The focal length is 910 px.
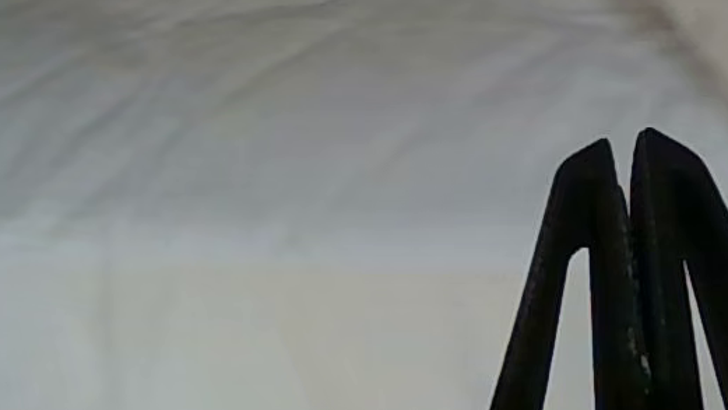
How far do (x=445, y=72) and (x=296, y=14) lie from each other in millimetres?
119

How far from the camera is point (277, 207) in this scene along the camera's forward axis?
0.480 metres

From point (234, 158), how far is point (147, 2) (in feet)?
0.562

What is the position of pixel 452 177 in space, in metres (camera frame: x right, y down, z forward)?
(0.045, -0.014, 0.460)

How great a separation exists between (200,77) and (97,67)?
6.9cm

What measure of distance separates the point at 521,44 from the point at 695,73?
98 mm

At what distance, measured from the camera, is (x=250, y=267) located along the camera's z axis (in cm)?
48.7

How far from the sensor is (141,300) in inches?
20.56

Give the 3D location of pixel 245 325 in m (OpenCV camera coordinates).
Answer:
(-0.062, 0.065, 0.516)

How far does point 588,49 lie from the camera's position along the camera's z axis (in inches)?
19.25

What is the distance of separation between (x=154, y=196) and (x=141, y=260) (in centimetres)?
3.4

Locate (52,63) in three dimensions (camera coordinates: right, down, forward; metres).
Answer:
(-0.178, -0.083, 0.580)

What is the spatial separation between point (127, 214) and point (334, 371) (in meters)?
0.137

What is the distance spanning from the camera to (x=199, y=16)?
0.594 m

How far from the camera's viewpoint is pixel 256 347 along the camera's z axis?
526 millimetres

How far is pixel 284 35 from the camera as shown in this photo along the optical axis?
1.815ft

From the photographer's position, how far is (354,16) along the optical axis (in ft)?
1.829

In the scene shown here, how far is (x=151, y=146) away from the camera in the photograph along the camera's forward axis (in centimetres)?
51.9
